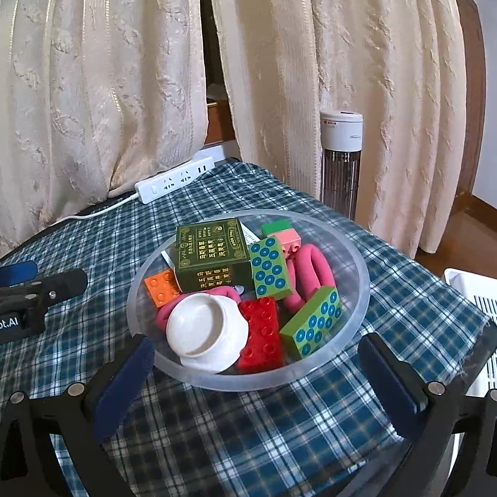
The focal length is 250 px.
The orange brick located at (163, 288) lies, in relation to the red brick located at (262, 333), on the left side of it in the image.
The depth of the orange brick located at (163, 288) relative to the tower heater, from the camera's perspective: closer.
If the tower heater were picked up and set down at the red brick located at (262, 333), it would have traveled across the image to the left.
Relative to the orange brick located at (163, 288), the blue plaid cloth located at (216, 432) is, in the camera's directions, 6.1 cm right, 9.4 cm down and 8.2 cm back.
